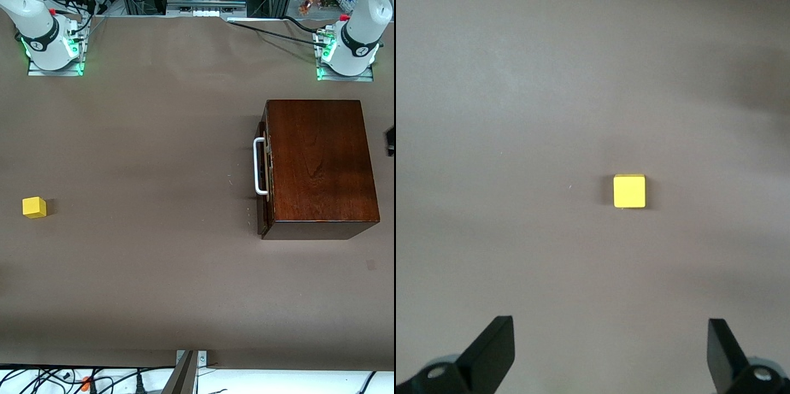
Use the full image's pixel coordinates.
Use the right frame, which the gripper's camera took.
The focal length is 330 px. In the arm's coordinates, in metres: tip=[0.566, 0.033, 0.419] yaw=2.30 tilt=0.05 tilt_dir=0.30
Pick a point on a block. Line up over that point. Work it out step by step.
Block: at (630, 190)
Spot straight below the gripper: (632, 205)
Offset right in the picture ≈ -0.001 m
Offset up in the picture ≈ 0.025 m
Picture right, in the arm's axes = (cos(yaw), sin(yaw)) = (cos(2.30), sin(2.30)) = (-0.666, 0.746)
Picture up, in the arm's axes = (-sin(yaw), cos(yaw)) = (-0.746, -0.666)
Move = offset right * picture right + offset up * picture up = -0.001 * (-0.666, 0.746) + 0.025 * (-0.746, -0.666) = (-0.018, -0.017) m
Goal = tip + move = (0.566, 0.033) + (-0.018, -0.017) = (0.548, 0.016) m
Length of the move = sqrt((-0.018)^2 + (-0.017)^2) = 0.025 m
Lined up before moving (within 0.02 m)? 0.025 >= 0.02, so no
